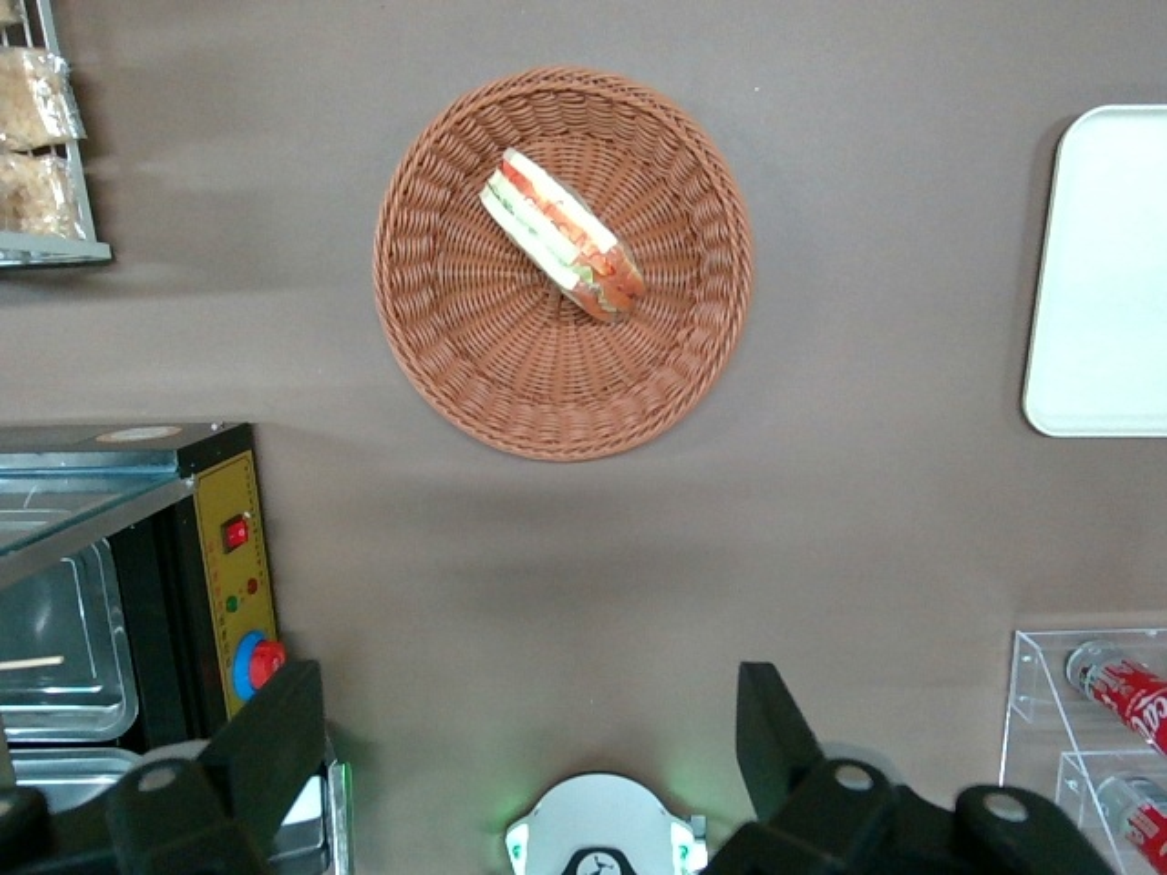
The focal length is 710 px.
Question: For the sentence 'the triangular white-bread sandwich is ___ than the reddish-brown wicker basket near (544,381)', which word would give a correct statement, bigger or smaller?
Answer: smaller

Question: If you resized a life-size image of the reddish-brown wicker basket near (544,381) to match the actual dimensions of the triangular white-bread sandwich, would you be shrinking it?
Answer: yes

